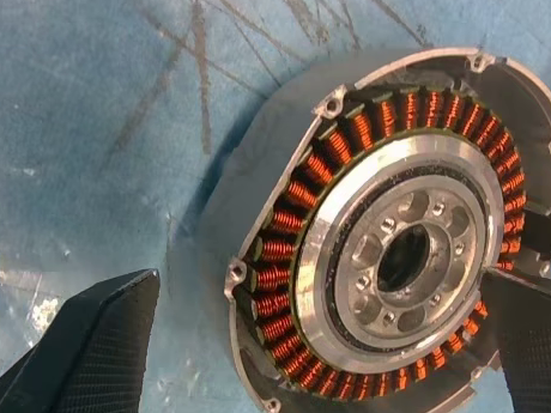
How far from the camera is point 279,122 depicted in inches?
4.35

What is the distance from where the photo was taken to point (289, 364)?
0.385 ft

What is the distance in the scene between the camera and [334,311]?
117 mm

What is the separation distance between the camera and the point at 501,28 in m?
0.151

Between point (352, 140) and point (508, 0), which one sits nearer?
point (352, 140)

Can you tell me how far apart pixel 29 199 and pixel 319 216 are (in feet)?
0.218

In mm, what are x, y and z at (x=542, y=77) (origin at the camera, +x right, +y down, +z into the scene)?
(92, -45, 166)

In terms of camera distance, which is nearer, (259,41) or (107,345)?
(107,345)

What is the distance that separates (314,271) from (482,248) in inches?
2.03

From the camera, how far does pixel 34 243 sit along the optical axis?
110mm

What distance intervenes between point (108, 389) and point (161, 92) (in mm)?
69

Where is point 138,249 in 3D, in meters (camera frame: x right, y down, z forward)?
(-0.036, 0.011, 0.121)

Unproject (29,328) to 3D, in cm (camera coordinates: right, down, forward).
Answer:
(-6.2, 3.1, 11.5)

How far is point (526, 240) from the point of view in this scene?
0.143 m

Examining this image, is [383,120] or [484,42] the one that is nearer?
[383,120]

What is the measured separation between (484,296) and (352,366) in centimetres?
4.4

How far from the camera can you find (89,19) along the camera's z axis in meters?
0.102

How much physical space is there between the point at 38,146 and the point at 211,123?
0.040m

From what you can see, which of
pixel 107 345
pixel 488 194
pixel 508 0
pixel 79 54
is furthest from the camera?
pixel 508 0

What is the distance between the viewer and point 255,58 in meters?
0.121

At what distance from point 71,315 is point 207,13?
7.6 centimetres

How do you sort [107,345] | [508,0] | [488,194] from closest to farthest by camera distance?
1. [107,345]
2. [488,194]
3. [508,0]

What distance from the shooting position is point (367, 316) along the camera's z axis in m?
0.123
